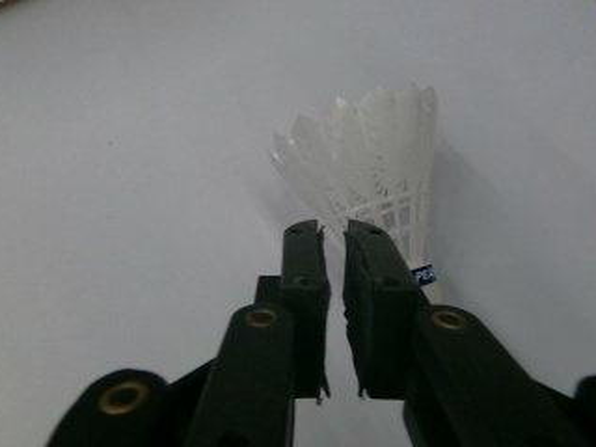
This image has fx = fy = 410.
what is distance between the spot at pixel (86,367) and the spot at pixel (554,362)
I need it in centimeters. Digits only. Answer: 17.4
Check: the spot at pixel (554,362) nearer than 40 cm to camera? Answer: yes
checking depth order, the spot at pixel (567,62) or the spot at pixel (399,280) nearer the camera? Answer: spot at pixel (399,280)
